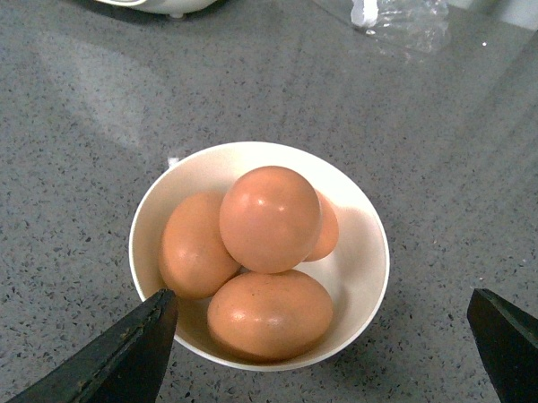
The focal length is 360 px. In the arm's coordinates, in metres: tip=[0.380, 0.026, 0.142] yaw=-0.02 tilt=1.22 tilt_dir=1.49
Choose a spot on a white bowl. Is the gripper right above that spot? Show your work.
White bowl: pixel (353, 273)
Going straight down, the gripper lands at: (287, 356)
Gap right in the image: about 0.036 m
Gap up in the image: about 0.048 m
Image right, in the arm's axes = (cos(yaw), sin(yaw)) = (cos(-0.02), sin(-0.02)) = (1.000, -0.020)
Image up, in the arm's axes = (-sin(yaw), cos(yaw)) = (0.020, 1.000)
Move = gap right * image right + gap up * image up = 0.036 * (1.000, -0.020) + 0.048 * (0.020, 1.000) = (0.037, 0.047) m
Goal = tip + move = (0.380, 0.026) + (0.037, 0.047) = (0.417, 0.073) m
Length of the move = sqrt(0.037^2 + 0.047^2) = 0.060 m
Lined up (within 0.02 m)? 0.060 >= 0.02, so no
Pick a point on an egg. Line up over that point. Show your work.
Egg: pixel (265, 317)
Going straight down, the gripper lands at: (287, 356)
Gap right in the image: about -0.009 m
Gap up in the image: about 0.014 m
Image right, in the arm's axes = (cos(yaw), sin(yaw)) = (cos(-0.02), sin(-0.02)) = (1.000, -0.020)
Image up, in the arm's axes = (-sin(yaw), cos(yaw)) = (0.020, 1.000)
Move = gap right * image right + gap up * image up = -0.009 * (1.000, -0.020) + 0.014 * (0.020, 1.000) = (-0.009, 0.014) m
Goal = tip + move = (0.380, 0.026) + (-0.009, 0.014) = (0.371, 0.040) m
Length of the move = sqrt((-0.009)^2 + 0.014^2) = 0.017 m
Lined up before moving (within 0.02 m)? 0.017 < 0.02, so yes
